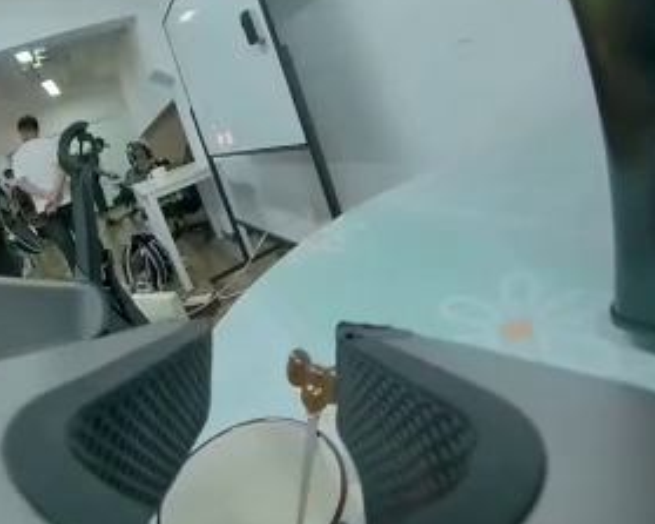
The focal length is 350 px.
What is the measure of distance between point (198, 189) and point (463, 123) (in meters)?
2.666

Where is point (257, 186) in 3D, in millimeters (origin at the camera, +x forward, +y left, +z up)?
(2331, 473, 497)

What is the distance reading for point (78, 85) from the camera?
372.0 cm

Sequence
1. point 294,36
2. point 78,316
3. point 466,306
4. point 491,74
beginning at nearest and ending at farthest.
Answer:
1. point 78,316
2. point 466,306
3. point 491,74
4. point 294,36

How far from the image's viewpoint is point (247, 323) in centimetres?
44.6

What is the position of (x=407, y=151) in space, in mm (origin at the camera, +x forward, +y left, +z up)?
(1159, -278, 361)

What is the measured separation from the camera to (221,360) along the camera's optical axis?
39.9 centimetres

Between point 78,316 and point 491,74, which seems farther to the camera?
point 491,74

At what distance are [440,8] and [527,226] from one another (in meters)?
0.708

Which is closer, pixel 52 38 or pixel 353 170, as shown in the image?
pixel 353 170

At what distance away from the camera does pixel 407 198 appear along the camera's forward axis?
0.607m

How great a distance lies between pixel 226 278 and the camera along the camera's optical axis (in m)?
2.294

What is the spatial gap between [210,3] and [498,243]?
132.2cm

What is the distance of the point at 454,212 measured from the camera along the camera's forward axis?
499mm

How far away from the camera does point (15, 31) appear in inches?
63.57

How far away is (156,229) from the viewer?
222.5 cm

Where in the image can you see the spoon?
[308,471]

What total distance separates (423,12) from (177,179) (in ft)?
6.110
